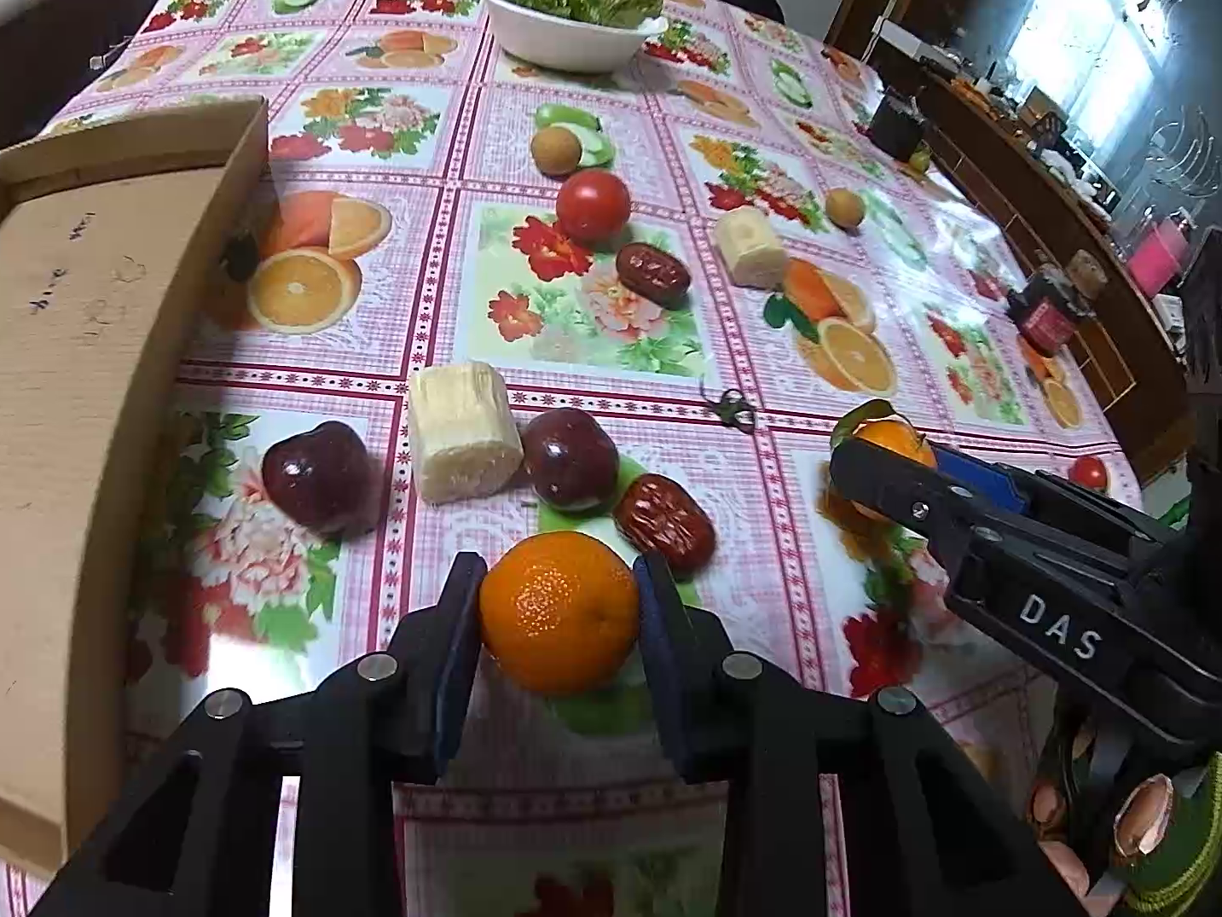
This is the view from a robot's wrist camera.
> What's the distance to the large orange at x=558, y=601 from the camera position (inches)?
About 3.9 inches.
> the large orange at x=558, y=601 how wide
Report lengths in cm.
3.3 centimetres or so.
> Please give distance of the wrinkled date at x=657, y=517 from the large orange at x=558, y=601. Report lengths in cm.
Somewhere around 5.1 centimetres.
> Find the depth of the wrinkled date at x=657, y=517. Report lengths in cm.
It's 14.0 centimetres away.
